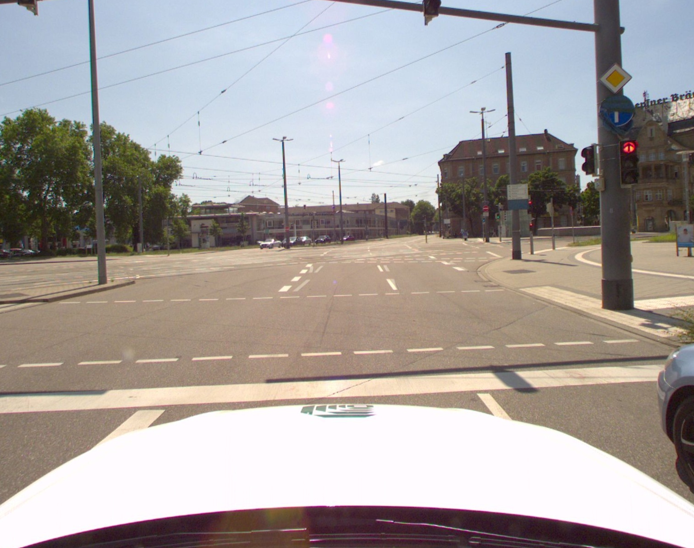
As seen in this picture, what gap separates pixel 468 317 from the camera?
27.2 ft

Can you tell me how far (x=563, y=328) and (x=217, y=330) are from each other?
18.4 ft

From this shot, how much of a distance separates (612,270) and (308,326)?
11.7 m

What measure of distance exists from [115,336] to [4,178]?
6299 centimetres

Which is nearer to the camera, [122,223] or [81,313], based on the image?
[81,313]

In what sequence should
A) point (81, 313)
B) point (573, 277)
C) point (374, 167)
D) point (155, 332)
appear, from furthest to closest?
point (374, 167) → point (573, 277) → point (81, 313) → point (155, 332)

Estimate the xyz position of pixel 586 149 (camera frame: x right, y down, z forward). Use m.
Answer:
(4.58, -2.36, 8.55)

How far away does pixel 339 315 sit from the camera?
8.76 metres

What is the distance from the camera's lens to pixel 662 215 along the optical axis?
79.1 meters

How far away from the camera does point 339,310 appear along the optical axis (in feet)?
30.5

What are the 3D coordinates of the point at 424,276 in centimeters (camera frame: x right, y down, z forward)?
(279, 7, 1640)

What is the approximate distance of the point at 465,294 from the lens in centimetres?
1153

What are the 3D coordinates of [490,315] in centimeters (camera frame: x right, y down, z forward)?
(271, 75, 868)

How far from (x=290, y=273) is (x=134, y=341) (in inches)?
467

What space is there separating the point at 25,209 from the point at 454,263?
59303 mm

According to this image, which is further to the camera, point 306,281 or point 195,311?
point 306,281

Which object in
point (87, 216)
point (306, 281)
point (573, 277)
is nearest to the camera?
point (573, 277)

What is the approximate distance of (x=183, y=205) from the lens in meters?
77.5

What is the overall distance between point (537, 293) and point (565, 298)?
108 cm

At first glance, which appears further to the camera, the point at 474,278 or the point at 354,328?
the point at 474,278

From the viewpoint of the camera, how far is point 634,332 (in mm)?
6998

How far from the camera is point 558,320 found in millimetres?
8020

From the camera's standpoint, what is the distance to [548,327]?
743 centimetres
